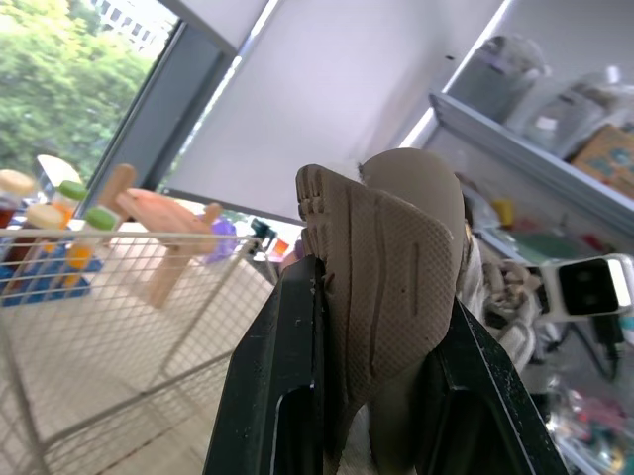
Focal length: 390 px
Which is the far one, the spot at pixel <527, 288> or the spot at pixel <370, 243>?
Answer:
the spot at pixel <527, 288>
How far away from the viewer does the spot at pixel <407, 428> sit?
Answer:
0.066 meters
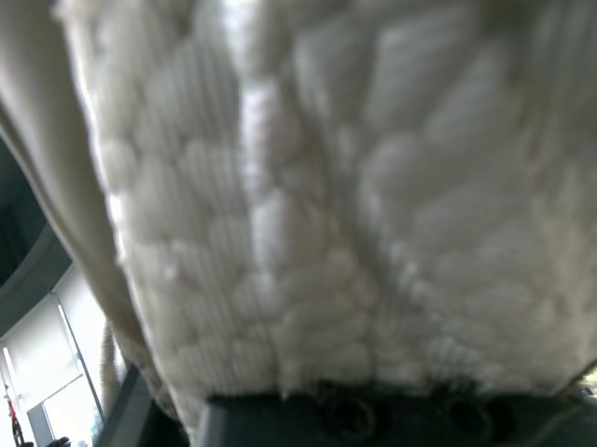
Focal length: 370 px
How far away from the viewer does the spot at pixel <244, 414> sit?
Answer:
0.057 meters
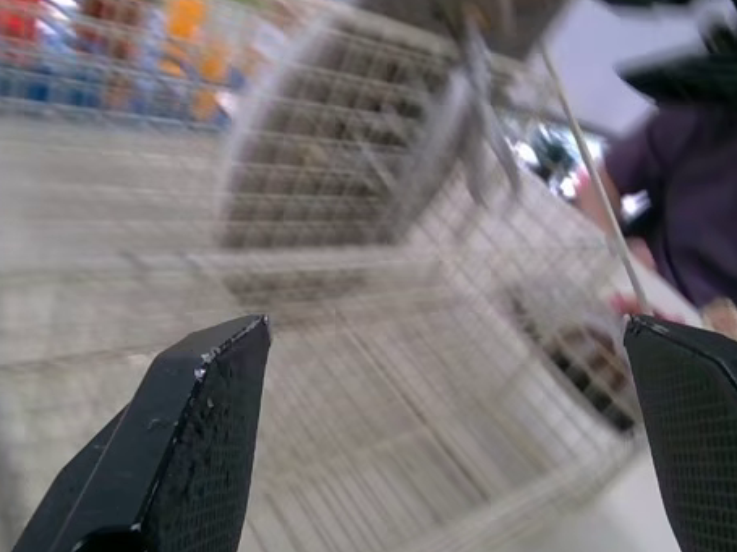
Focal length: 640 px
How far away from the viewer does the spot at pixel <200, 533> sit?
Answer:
0.069 meters
